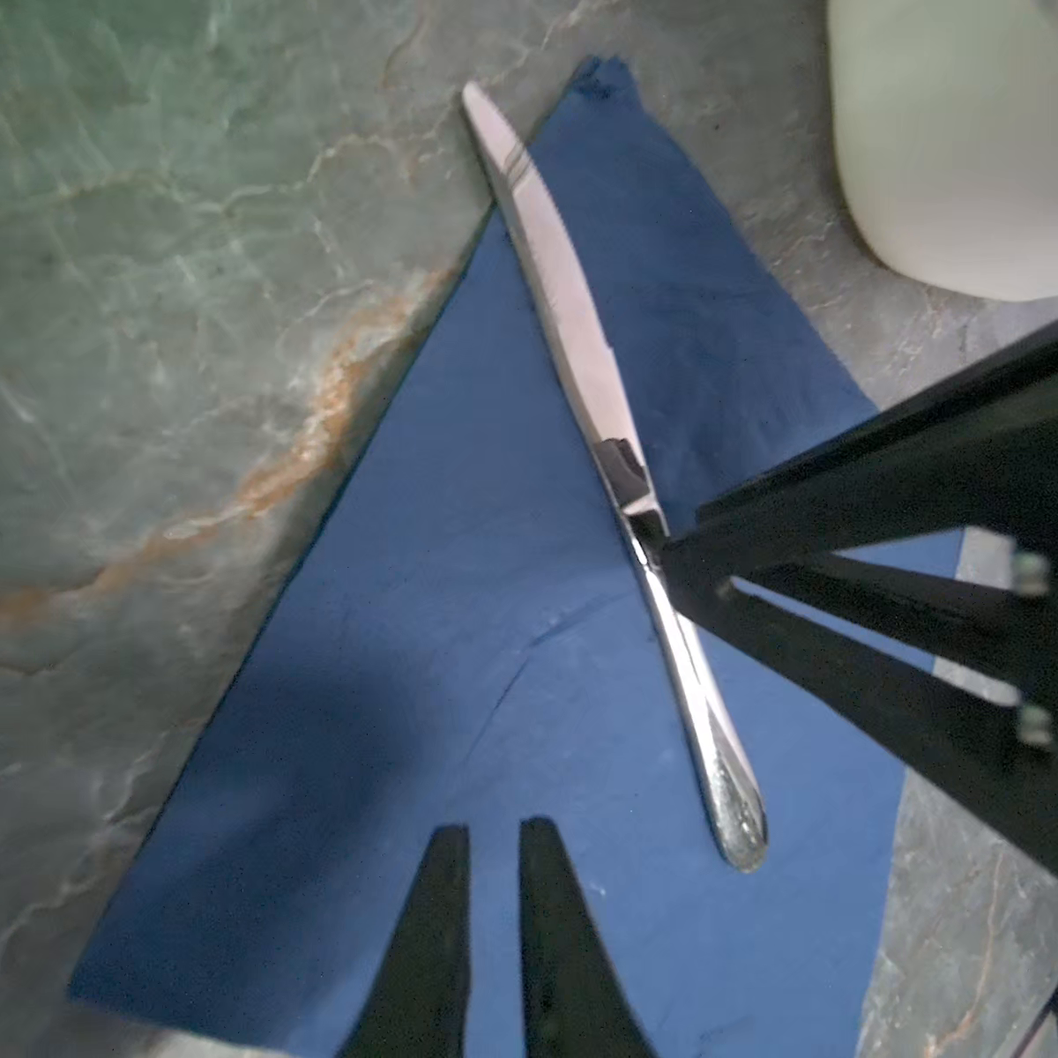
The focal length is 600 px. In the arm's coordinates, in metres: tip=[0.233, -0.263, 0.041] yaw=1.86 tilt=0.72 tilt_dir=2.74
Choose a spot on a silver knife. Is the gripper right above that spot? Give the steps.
Silver knife: pixel (578, 338)
Going straight down, the gripper lands at: (413, 806)
Error right in the picture ~ 0.038 m
Error up in the picture ~ 0.092 m
Picture right, in the arm's axes = (cos(yaw), sin(yaw)) = (cos(1.86), sin(1.86)) = (-0.285, 0.958)
Picture up, in the arm's axes = (-sin(yaw), cos(yaw)) = (-0.958, -0.285)
Move = error right * picture right + error up * picture up = 0.038 * (-0.285, 0.958) + 0.092 * (-0.958, -0.285) = (-0.099, 0.010) m
Goal = tip + move = (0.233, -0.263) + (-0.099, 0.010) = (0.134, -0.253) m
Length of the move = sqrt((-0.099)**2 + 0.010**2) = 0.100 m
Lined up (within 0.02 m)? 0.100 >= 0.02, so no
